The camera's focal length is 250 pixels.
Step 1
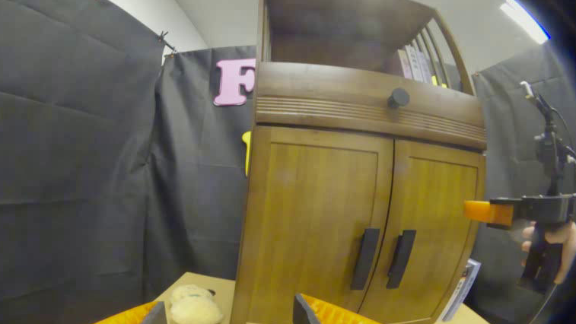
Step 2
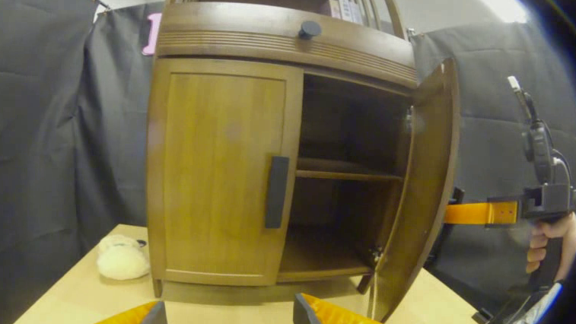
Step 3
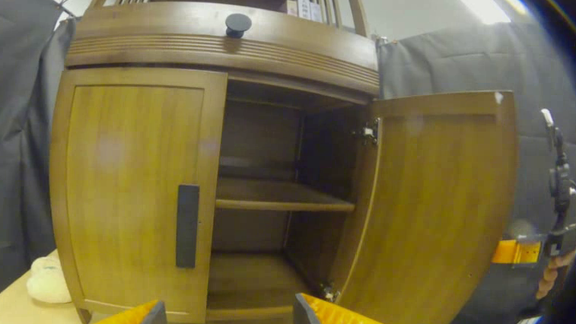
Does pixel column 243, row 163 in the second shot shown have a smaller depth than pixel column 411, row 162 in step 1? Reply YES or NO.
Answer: NO
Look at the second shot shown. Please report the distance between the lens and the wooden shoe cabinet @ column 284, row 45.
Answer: around 45.6 centimetres
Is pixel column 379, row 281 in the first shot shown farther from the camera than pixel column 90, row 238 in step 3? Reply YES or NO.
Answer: YES
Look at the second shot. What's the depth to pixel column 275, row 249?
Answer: around 49.3 centimetres
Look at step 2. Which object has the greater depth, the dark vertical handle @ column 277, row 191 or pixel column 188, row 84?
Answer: the dark vertical handle @ column 277, row 191
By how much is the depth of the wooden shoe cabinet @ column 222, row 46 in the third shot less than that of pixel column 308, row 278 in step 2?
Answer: 17.6 centimetres
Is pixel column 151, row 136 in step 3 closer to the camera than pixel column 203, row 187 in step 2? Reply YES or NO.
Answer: YES
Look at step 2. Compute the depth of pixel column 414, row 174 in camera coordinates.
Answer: around 58.3 centimetres
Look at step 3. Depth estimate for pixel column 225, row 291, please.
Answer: around 50.6 centimetres
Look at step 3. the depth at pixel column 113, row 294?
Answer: around 30.5 centimetres
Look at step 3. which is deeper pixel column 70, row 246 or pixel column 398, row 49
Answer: pixel column 398, row 49
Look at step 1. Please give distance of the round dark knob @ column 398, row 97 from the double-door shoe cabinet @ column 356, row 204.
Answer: around 21.5 centimetres
